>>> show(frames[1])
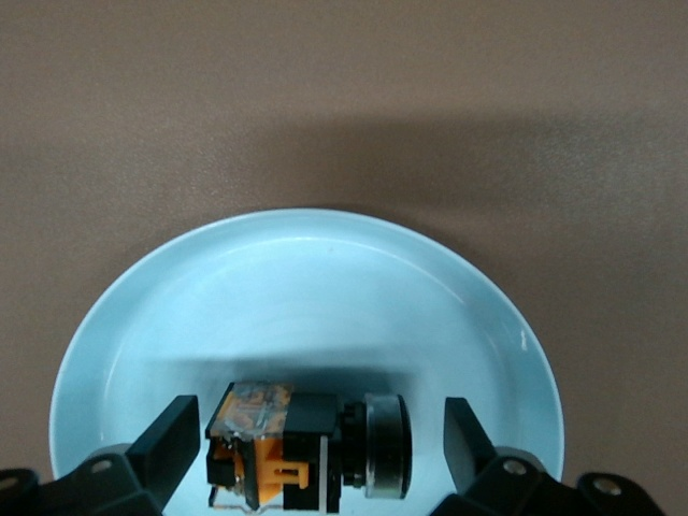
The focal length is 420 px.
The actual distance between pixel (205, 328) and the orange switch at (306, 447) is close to 58 millimeters.
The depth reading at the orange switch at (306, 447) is 132 millimeters.
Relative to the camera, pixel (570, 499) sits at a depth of 100 millimeters.
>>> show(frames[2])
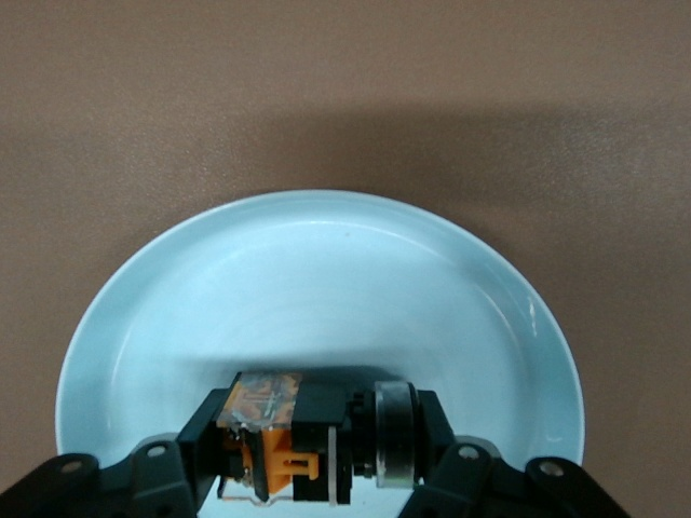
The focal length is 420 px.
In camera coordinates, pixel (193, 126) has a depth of 143 millimeters.
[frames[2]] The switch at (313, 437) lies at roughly 127 millimeters from the camera.
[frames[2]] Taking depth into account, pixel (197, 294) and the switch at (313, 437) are 65 millimeters apart.
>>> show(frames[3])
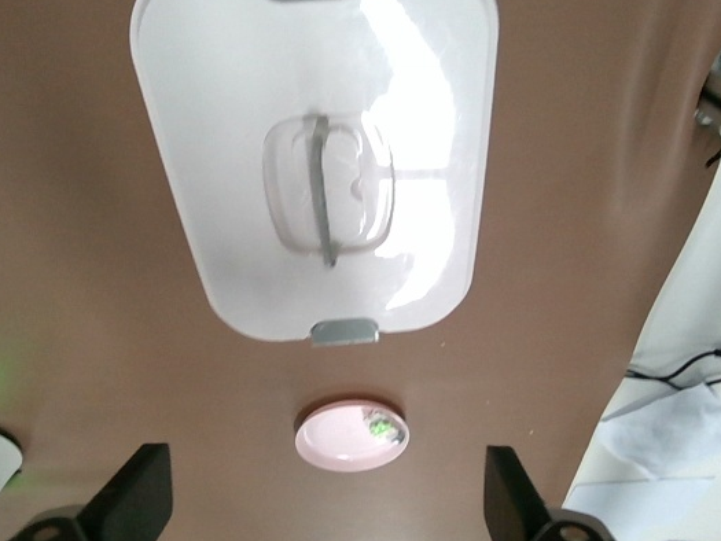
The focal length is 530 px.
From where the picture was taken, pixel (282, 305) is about 475 millimeters away.
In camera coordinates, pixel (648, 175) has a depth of 589 millimeters.
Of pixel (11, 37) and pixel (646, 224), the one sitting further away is pixel (646, 224).
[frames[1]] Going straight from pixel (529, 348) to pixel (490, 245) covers 39 millimeters.
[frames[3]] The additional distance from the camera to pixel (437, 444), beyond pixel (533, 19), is 426 millimeters.
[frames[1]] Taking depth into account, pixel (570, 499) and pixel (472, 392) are 59 millimeters apart.
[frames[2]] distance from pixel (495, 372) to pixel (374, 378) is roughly 45 millimeters
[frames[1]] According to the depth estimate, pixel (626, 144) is 146 millimeters from the camera.
